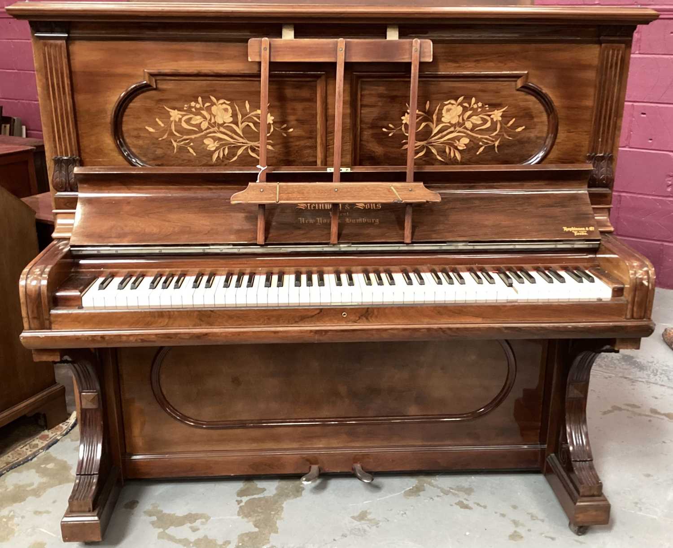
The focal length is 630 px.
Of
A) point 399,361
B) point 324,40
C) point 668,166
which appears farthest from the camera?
point 668,166

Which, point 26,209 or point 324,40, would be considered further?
point 26,209

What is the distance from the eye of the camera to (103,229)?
1.95 meters

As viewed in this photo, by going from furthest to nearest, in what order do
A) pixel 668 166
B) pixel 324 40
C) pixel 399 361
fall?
pixel 668 166, pixel 399 361, pixel 324 40

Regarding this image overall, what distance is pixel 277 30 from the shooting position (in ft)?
6.42

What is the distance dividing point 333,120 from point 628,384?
2.06 metres

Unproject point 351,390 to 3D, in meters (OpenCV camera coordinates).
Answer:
(0.05, 0.42, 2.27)

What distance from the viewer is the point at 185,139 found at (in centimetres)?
204

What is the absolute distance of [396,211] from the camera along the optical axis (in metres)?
2.04

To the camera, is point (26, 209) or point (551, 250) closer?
point (551, 250)

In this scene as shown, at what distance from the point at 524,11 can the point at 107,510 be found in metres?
2.08

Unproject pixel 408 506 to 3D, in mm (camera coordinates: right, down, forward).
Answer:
(255, 822, 2230)

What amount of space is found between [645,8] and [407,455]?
169cm

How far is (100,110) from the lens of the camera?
1.99 metres

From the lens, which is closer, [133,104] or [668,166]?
[133,104]

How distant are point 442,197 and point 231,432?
1.13 m

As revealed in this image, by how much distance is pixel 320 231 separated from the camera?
6.61ft

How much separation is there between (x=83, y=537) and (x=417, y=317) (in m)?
1.27

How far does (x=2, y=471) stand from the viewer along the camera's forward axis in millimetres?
2393

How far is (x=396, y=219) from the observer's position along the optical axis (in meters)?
2.04

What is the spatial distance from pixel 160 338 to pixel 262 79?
2.67ft

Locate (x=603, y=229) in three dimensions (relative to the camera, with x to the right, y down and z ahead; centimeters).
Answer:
(87, -15, 207)

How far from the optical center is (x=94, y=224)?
1950mm
